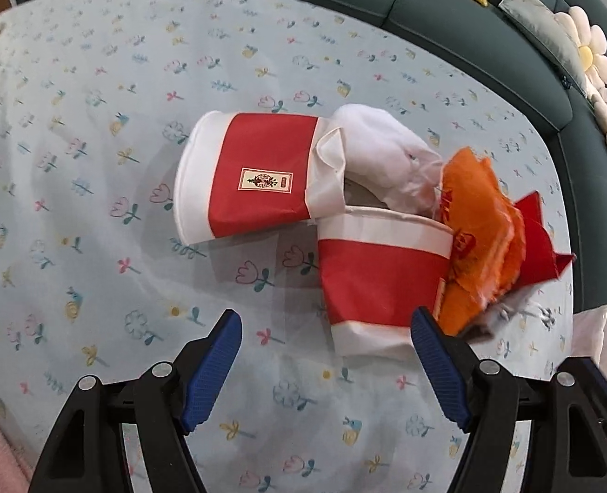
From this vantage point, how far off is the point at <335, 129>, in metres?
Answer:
It's 0.136 metres away.
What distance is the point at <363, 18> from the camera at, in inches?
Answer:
Close to 21.3 inches.
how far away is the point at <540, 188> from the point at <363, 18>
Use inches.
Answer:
They're about 23.3 inches apart.
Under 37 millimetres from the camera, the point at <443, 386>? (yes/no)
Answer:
No.
